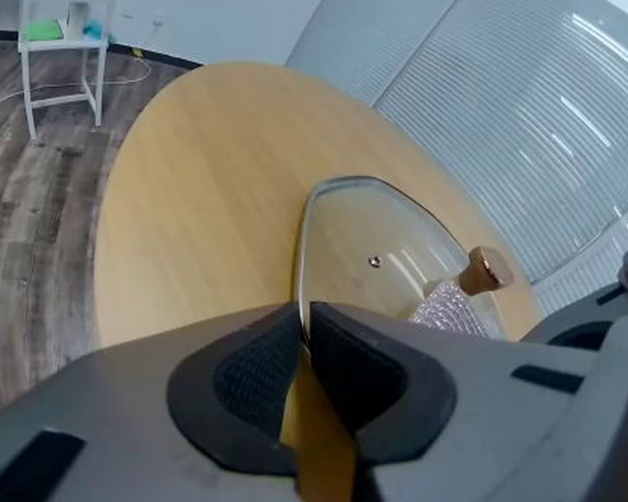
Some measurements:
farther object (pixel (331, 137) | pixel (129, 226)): Pixel (331, 137)
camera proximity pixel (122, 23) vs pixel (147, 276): Pixel (147, 276)
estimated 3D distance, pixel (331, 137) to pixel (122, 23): 2.156m
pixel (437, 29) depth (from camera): 0.665m
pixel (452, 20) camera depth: 0.603m
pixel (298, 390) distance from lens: 0.116m
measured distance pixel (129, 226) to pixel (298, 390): 0.120m
